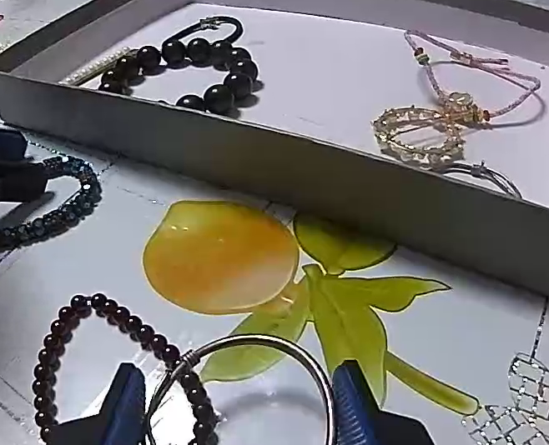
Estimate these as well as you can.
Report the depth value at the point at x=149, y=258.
roughly 18.2 centimetres
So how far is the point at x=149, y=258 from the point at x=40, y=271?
roughly 4.4 centimetres
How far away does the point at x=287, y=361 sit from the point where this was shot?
roughly 14.9 centimetres
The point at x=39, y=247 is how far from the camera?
roughly 18.9 centimetres
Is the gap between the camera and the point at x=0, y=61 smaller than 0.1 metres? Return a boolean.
false
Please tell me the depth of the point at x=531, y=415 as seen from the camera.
roughly 12.9 centimetres
